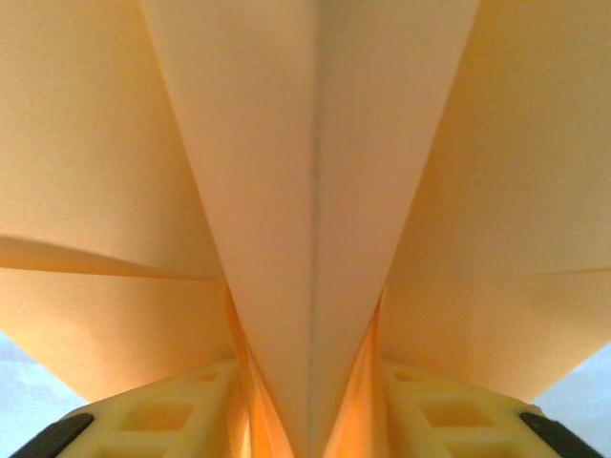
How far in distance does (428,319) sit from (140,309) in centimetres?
5.9

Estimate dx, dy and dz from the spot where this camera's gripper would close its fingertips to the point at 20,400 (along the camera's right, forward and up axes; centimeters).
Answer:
(-7.4, 0.2, -0.8)

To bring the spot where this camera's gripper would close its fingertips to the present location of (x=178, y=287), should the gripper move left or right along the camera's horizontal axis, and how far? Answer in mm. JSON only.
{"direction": "left", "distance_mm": 26}

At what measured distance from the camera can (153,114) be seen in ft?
0.20

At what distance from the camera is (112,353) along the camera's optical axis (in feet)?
0.26

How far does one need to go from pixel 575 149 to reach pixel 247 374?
0.07m

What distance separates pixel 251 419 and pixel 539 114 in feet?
0.26

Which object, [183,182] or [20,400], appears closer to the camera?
[183,182]

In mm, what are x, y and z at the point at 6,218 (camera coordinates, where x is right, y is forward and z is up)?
(-53, 66, 3)

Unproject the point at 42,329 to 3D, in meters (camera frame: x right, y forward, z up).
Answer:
(-0.054, 0.076, -0.020)

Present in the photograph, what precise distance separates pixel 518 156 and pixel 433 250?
0.02 metres

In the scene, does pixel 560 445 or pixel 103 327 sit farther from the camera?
pixel 103 327

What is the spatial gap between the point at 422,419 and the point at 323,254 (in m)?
0.03

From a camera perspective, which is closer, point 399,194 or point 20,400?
point 399,194

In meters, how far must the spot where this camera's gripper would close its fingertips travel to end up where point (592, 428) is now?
0.08

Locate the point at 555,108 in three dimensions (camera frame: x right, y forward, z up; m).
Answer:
(0.042, 0.062, 0.021)

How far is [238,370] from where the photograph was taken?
8.4cm

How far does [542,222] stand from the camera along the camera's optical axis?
0.07 metres

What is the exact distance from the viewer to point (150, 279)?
7.4cm

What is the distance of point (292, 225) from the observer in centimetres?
6.2

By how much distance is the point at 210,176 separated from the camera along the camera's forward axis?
6.4cm

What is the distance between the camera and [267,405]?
0.08 meters

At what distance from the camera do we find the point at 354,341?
72 mm

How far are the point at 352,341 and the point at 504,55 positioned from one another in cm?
5.5
